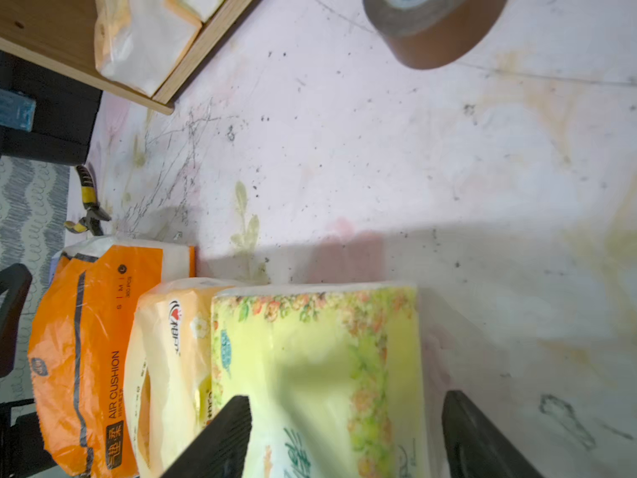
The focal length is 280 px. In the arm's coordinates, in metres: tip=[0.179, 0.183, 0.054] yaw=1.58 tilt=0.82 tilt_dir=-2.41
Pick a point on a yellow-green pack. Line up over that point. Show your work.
Yellow-green pack: pixel (316, 351)
Where the gripper would land: (346, 408)
Gap right in the image ≈ -0.007 m
Gap up in the image ≈ 0.018 m
Image right, in the arm's axes = (cos(yaw), sin(yaw)) = (cos(1.58), sin(1.58)) = (-0.009, 1.000)
Image up, in the arm's axes = (-sin(yaw), cos(yaw)) = (-1.000, -0.009)
Move = gap right · image right + gap up · image up = -0.007 · (-0.009, 1.000) + 0.018 · (-1.000, -0.009) = (-0.018, -0.007) m
New position = tip + move = (0.179, 0.183) + (-0.018, -0.007) = (0.161, 0.176) m
Length of the move = √((-0.018)² + (-0.007)²) = 0.019 m
Lined up to begin with (within 0.02 m)? 0.019 < 0.02, so yes
